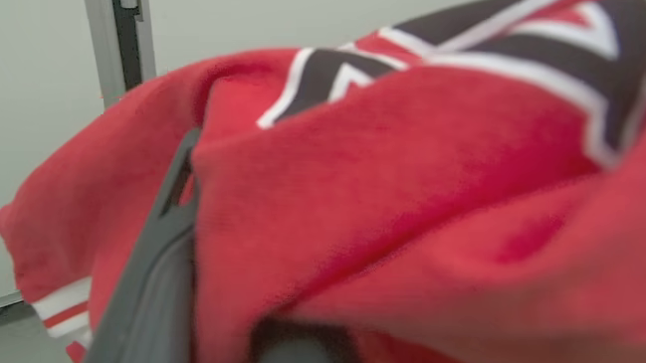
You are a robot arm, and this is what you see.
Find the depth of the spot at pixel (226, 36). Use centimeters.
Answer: 63.4 cm
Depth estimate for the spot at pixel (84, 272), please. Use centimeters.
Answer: 14.4 cm
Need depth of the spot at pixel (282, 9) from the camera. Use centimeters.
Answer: 65.0 cm
